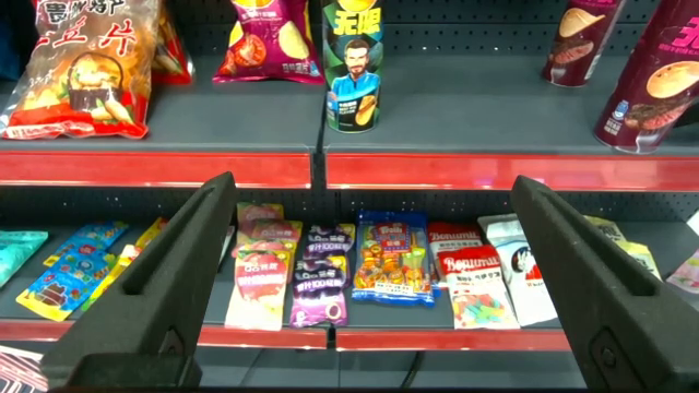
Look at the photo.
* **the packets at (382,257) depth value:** 0.758 m.
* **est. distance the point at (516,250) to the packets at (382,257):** 0.275 m.
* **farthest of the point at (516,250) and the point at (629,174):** The point at (516,250).
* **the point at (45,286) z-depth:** 0.756 m.
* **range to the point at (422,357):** 1.058 m.
